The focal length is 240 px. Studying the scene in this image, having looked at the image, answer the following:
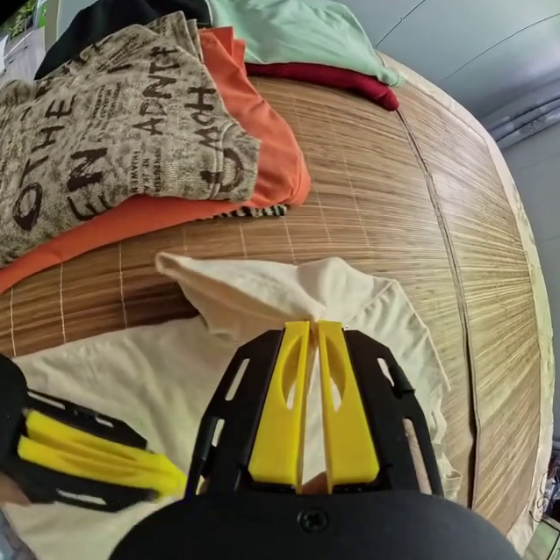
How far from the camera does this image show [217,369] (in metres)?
0.222

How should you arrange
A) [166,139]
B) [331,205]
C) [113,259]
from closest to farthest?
1. [166,139]
2. [113,259]
3. [331,205]

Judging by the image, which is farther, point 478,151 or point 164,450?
point 478,151

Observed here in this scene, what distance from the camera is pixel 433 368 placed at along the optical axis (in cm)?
30.6

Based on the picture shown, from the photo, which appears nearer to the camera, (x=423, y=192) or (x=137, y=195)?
(x=137, y=195)

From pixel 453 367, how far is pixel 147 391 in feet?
1.488

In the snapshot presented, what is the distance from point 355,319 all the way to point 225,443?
0.245 meters

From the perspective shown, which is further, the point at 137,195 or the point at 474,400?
the point at 474,400

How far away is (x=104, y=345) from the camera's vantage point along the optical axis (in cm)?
19.1

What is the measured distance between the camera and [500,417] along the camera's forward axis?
38.1 cm

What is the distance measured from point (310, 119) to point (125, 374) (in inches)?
16.60

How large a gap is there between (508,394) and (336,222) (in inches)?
25.69

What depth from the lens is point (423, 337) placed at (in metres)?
0.313

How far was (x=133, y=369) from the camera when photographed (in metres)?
0.197

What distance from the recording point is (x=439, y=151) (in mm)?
496

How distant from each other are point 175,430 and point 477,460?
60.0cm

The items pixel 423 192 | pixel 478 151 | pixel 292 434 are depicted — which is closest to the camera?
pixel 292 434

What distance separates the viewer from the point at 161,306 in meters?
0.224

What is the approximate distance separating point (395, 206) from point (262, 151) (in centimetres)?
23.1

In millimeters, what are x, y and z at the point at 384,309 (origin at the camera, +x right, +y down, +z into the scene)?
(136, 35, 299)

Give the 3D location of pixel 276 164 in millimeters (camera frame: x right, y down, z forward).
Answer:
(-6, -130, 266)

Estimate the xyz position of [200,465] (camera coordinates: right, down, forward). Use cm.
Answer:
(-2.5, 5.1, 5.5)

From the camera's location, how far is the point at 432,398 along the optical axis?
0.958 feet
